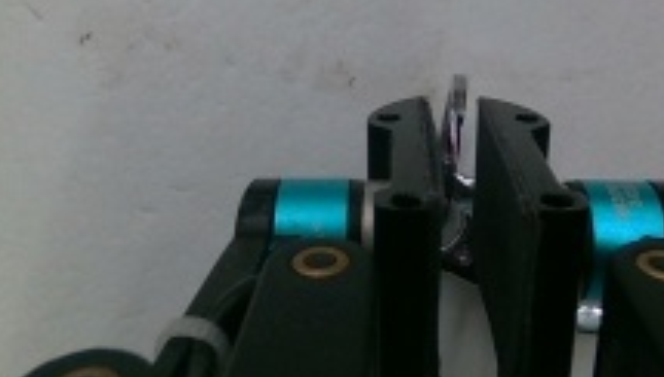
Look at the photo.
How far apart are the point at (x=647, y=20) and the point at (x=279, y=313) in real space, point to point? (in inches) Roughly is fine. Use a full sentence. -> In the real scene, the point at (x=647, y=20) and the point at (x=279, y=313) are separated by 4 inches, point to point.
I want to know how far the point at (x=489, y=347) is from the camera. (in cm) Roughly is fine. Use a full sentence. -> Along the camera's viewing axis, the point at (x=489, y=347) is 12 centimeters out.
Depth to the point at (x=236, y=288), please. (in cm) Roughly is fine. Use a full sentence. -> The point at (x=236, y=288) lies at roughly 8 centimeters from the camera.
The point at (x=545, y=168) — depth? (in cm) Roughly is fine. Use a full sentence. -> From the lens, the point at (x=545, y=168) is about 8 centimeters away.
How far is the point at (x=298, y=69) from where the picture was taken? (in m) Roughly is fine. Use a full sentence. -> The estimated depth of the point at (x=298, y=69) from the camera is 0.13 meters.
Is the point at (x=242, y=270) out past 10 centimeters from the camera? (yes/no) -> No
